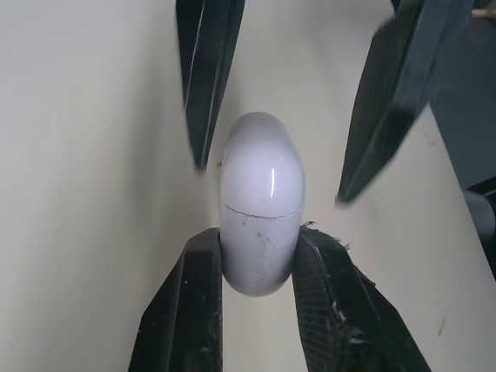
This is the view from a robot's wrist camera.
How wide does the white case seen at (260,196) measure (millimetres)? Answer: Close to 19 mm.
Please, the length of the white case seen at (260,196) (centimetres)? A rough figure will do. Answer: Approximately 5 cm.
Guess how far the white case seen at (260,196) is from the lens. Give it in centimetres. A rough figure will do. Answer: Looks like 7 cm.
